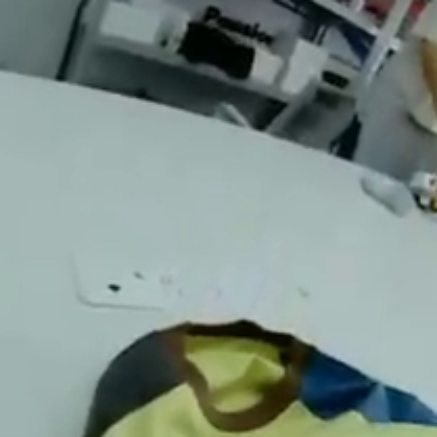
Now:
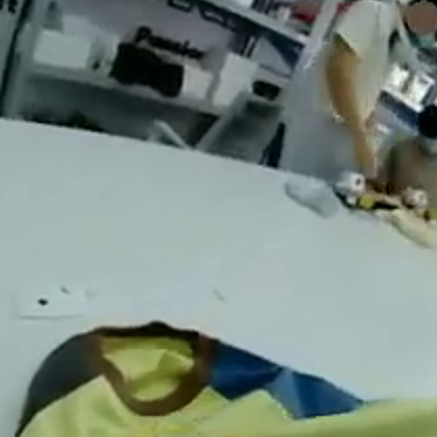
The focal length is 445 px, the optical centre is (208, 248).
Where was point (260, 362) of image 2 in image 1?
[354, 375]
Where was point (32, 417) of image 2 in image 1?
[105, 428]
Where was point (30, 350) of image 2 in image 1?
[100, 342]
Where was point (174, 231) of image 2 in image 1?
[253, 217]
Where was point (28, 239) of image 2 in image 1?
[97, 214]
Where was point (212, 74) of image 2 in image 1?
[281, 59]
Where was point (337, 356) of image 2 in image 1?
[419, 369]
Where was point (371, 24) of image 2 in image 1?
out of view
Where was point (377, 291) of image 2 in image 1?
out of view
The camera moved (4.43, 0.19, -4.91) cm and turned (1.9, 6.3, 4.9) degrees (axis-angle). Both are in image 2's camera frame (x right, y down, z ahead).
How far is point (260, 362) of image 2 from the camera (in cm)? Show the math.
In image 1: (354, 375)
Lens distortion: too large to triangulate
Depth ≈ 42.4 cm
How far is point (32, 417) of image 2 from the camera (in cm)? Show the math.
In image 1: (105, 428)
Lens distortion: too large to triangulate
Depth ≈ 27.2 cm
